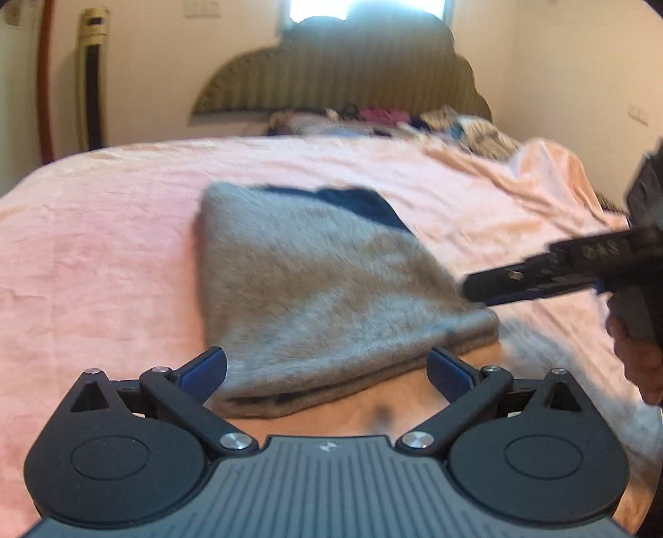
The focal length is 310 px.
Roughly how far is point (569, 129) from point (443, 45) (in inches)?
42.66

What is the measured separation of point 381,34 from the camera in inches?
51.14

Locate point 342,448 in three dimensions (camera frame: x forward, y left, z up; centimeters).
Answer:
(5.8, -0.3, -3.7)

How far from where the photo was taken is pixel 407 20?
4.239ft

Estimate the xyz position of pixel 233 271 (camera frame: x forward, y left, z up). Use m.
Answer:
(0.205, 0.063, 0.003)

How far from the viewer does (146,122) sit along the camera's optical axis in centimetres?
111.9

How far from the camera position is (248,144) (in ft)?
2.096

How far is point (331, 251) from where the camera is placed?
24.0 cm

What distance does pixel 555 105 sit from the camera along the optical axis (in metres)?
1.546

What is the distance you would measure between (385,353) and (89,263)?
281 millimetres

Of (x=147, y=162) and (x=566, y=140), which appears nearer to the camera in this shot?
(x=147, y=162)

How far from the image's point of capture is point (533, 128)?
178.7cm

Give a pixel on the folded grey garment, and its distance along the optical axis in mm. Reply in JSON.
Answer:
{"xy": [327, 290], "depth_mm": 215}

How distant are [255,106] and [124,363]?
1.457 metres

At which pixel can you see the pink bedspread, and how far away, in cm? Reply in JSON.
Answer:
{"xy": [104, 248], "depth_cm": 26.1}

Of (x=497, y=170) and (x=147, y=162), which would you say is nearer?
(x=147, y=162)

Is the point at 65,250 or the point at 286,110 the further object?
the point at 286,110

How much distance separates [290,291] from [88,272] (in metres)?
0.202

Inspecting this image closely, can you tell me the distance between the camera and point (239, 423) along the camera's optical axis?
0.152m
